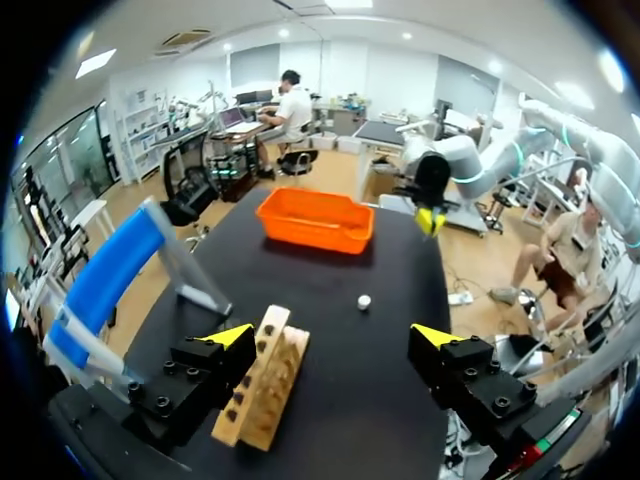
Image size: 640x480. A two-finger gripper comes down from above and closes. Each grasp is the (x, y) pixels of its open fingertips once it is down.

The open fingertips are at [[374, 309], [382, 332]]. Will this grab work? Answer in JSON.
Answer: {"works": false, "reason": "misses"}

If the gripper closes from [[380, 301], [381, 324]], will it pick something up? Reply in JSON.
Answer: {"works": false, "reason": "misses"}

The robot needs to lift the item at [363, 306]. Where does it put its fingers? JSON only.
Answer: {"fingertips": [[360, 294], [365, 316]]}

